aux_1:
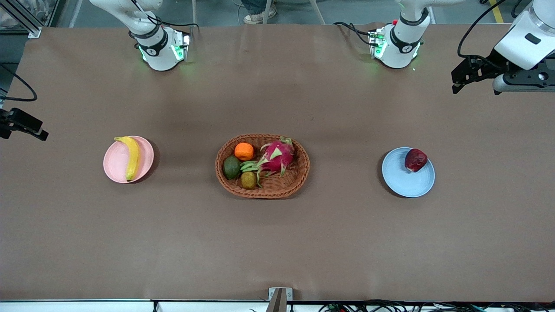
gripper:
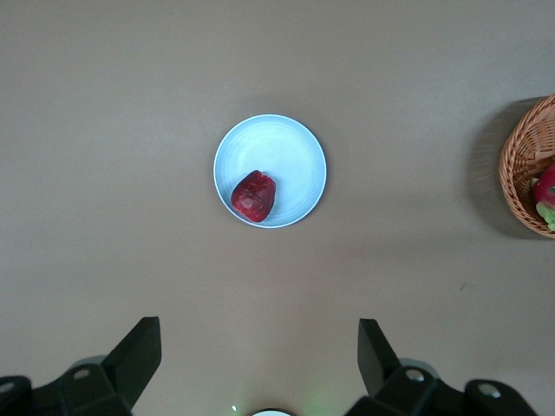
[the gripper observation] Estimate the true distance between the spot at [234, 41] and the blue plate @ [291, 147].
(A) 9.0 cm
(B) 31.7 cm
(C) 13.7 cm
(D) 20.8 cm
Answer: (D) 20.8 cm
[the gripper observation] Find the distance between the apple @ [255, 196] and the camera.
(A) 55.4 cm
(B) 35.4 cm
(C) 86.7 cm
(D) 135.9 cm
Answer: (A) 55.4 cm
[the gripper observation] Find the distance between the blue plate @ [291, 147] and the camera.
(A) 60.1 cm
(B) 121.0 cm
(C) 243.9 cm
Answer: (A) 60.1 cm
